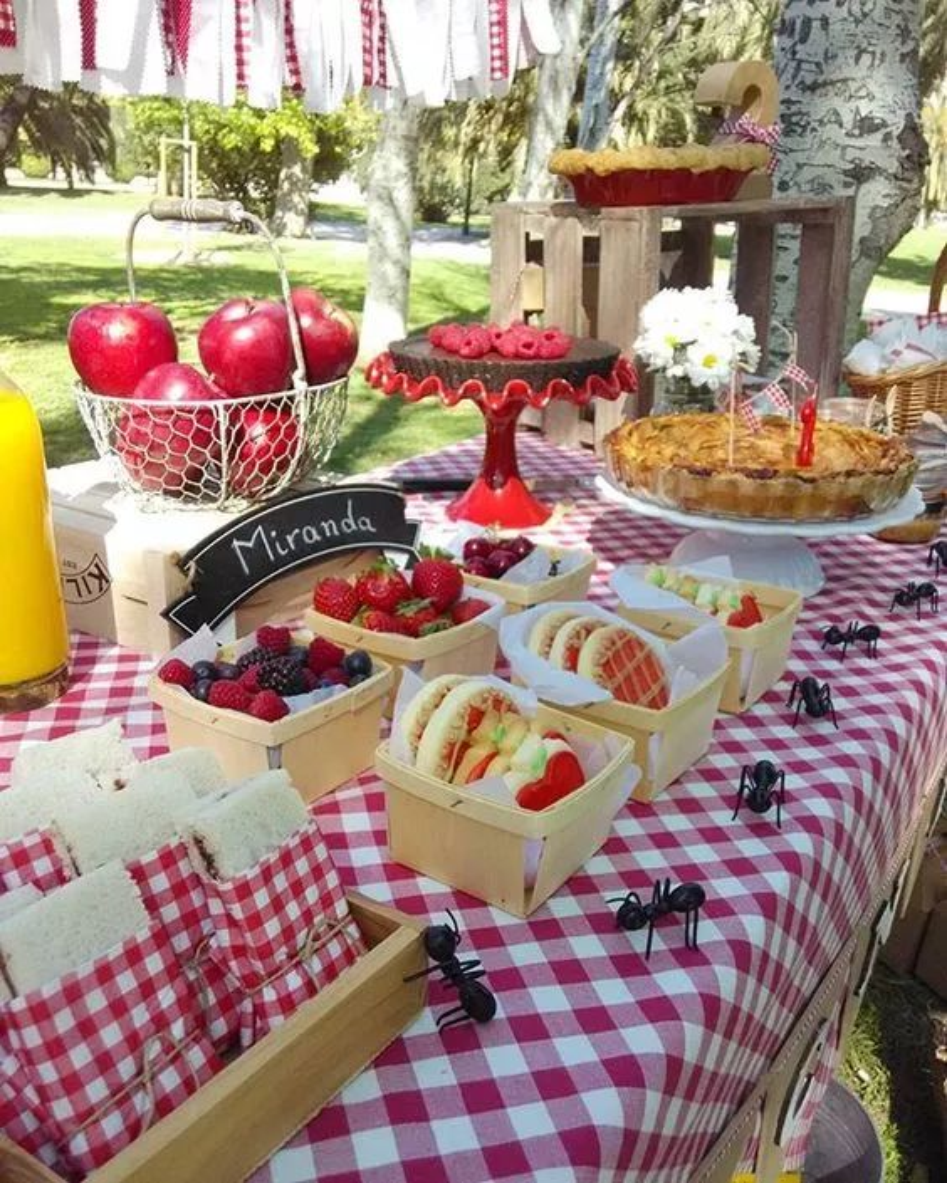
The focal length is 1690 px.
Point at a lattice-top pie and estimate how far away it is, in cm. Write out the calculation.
Position in the image: (759, 469)
Edge pixels: (608, 458), (910, 479)
Apparent size = √((910 - 608)² + (479 - 458)²) = 303 px
Physical size ≈ 27.6 cm
Distance from the camera = focal length × physical size / apparent size = 1690 × 27.6 / 303 = 153.9 cm
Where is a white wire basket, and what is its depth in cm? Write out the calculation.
Position in the image: (217, 427)
Edge pixels: (214, 507), (224, 202)
Apparent size = √((224 - 214)² + (507 - 202)²) = 305 px
Physical size ≈ 25.2 cm
Distance from the camera = focal length × physical size / apparent size = 1690 × 25.2 / 305 = 139.6 cm
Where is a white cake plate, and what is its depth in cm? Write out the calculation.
Position in the image: (761, 539)
Edge pixels: (600, 492), (922, 512)
Apparent size = √((922 - 600)² + (512 - 492)²) = 323 px
Physical size ≈ 30.1 cm
Distance from the camera = focal length × physical size / apparent size = 1690 × 30.1 / 323 = 157.5 cm
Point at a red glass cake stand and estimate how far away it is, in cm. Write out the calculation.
Position in the image: (499, 423)
Edge pixels: (368, 380), (630, 393)
Apparent size = √((630 - 368)² + (393 - 380)²) = 262 px
Physical size ≈ 26.6 cm
Distance from the camera = focal length × physical size / apparent size = 1690 × 26.6 / 262 = 171.6 cm
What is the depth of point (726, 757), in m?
1.283
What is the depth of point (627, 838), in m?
1.189
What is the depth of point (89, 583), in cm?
141.9
